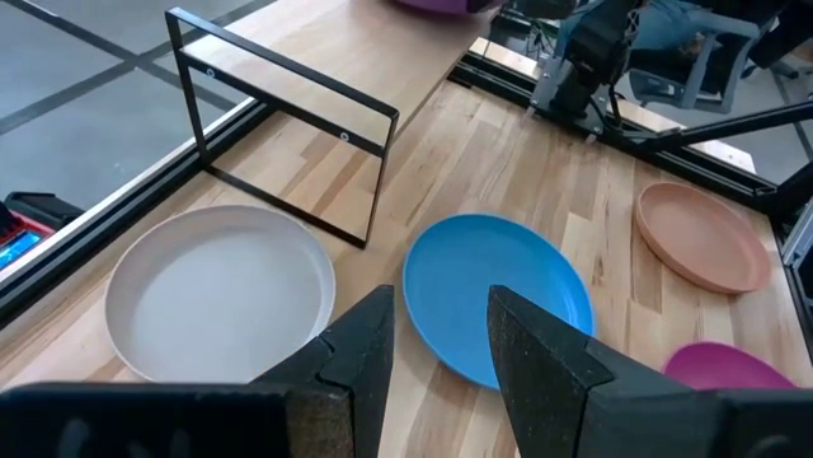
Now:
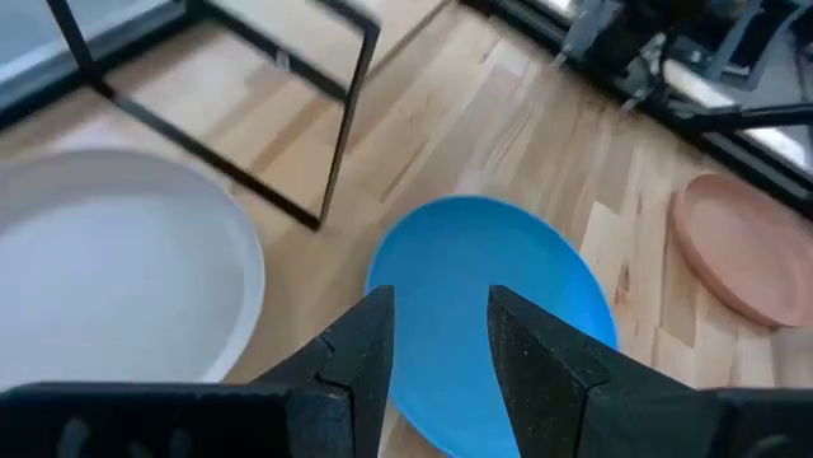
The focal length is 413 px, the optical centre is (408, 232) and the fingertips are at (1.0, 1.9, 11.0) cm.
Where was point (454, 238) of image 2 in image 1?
[462, 245]
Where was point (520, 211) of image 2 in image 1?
[510, 223]
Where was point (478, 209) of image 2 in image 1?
[478, 223]
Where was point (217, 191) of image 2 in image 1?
[297, 227]
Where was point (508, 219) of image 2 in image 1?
[502, 229]
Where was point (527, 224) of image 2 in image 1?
[517, 232]
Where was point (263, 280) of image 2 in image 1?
[334, 287]
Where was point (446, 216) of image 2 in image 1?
[454, 230]
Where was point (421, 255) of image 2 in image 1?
[439, 259]
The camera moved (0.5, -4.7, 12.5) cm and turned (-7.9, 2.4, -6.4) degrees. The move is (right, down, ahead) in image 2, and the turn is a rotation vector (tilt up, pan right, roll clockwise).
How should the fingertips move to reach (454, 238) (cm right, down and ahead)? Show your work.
In image 1: (462, 245)
Lens distortion: small
Without the rotation = (462, 245) rotated by (7.9, -2.4, 6.4) degrees = (446, 193)
Shift in y = 193 − 238 = -45 px
Pixels from centre = 193 − 232 = -39 px
Depth = (focal length × move down − pixels from centre × move ahead) / shift = (413 × (-4.7) − (-39) × 12.5) / (-45) = (-1941.1 − (-487.5)) / (-45) = -1453.6 / (-45) = 32.3 cm
Right of the camera = (x − centre x) × depth / focal length = (454 − 408) × 32.3 / 413 = 3.6 cm
Down from the camera = (y − centre y) × depth / focal length = (238 − 232) × 32.3 / 413 = 0.5 cm
Offset = (right, down, depth) − fingertips = (3.6, 0.5, 32.3) − (1.0, 1.9, 11.0) = (2.6, -1.4, 21.3) cm
Between the fingers? no
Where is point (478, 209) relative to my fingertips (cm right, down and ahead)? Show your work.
In image 1: (478, 223)
Lens distortion: small
Without the rotation = (478, 223) rotated by (7.9, -2.4, 6.4) degrees = (465, 173)
Shift in y = 173 − 209 = -36 px
Pixels from centre = 173 − 232 = -59 px
Depth = (focal length × move down − pixels from centre × move ahead) / shift = (413 × (-4.7) − (-59) × 12.5) / (-36) = (-1941.1 − (-737.5)) / (-36) = -1203.6 / (-36) = 33.4 cm
Right of the camera = (x − centre x) × depth / focal length = (478 − 408) × 33.4 / 413 = 5.7 cm
Down from the camera = (y − centre y) × depth / focal length = (209 − 232) × 33.4 / 413 = -1.9 cm
Offset = (right, down, depth) − fingertips = (5.7, -1.9, 33.4) − (1.0, 1.9, 11.0) = (4.7, -3.8, 22.4) cm
Between the fingers? no
